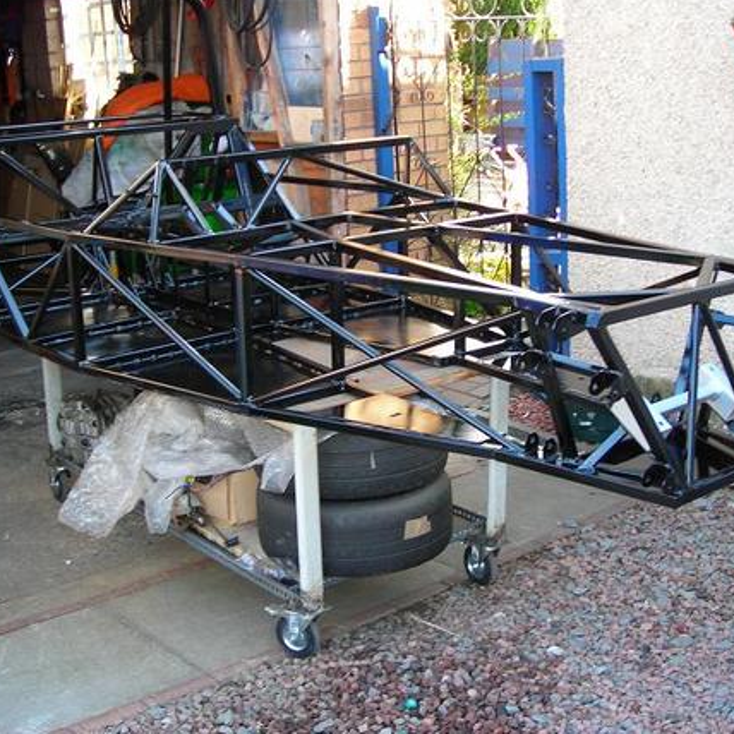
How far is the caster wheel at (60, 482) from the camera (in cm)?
434.9
